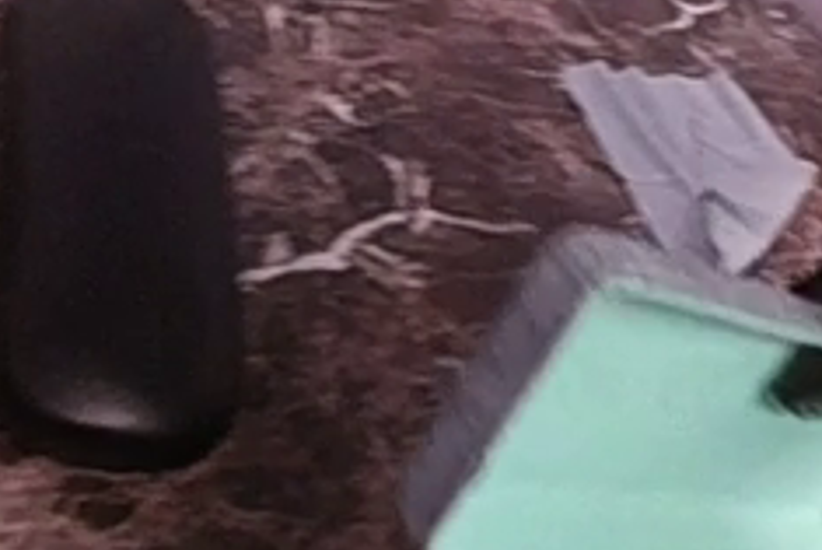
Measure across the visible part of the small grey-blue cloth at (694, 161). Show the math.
Real span: about 10.3 cm
Edges: (603, 64), (771, 242)
Apparent span = sqrt((771 - 603)^2 + (242 - 64)^2) = 245 px
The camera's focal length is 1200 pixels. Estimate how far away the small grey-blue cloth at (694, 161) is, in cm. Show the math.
Depth = focal length * real span / apparent span = 1200 * 10.3 / 245 = 50.4 cm
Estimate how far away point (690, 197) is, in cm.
46.1
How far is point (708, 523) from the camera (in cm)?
26.6
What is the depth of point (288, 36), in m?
0.398
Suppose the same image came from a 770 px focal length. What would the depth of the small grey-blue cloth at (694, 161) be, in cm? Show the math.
Depth = focal length * real span / apparent span = 770 * 10.3 / 245 = 32.4 cm
